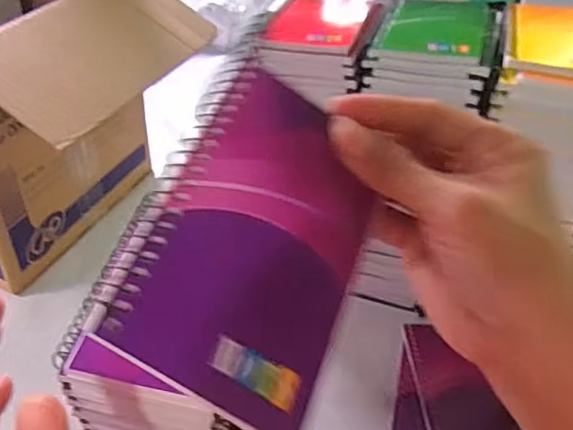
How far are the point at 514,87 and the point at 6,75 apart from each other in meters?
0.408

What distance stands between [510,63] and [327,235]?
0.971ft

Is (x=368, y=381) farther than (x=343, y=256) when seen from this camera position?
Yes

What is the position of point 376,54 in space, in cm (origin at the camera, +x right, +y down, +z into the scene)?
(7.0, -13.1, 46.7)

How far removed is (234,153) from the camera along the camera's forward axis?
0.701 ft

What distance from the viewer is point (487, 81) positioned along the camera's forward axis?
45.2 cm

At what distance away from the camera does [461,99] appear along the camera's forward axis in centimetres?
46.7

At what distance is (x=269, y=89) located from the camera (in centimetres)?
23.0

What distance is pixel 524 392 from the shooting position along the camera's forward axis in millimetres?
240

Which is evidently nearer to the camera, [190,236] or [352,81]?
[190,236]

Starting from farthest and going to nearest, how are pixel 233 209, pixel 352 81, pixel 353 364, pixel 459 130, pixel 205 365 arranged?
pixel 353 364 → pixel 352 81 → pixel 459 130 → pixel 233 209 → pixel 205 365

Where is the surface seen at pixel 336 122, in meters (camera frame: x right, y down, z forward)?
(0.019, -0.039, 0.239)

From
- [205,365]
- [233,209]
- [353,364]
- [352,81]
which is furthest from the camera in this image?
[353,364]

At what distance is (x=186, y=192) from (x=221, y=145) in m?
0.026

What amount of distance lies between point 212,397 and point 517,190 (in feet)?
0.460

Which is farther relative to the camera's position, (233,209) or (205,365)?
(233,209)

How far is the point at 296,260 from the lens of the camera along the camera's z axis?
218 millimetres

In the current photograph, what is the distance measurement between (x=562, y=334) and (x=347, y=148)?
0.101 m

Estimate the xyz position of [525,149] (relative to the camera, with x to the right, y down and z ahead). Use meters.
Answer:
(0.093, -0.027, 0.245)

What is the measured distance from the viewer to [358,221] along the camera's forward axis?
0.781 feet

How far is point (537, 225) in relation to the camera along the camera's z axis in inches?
8.91

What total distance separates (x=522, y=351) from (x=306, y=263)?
85mm

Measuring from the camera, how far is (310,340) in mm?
212
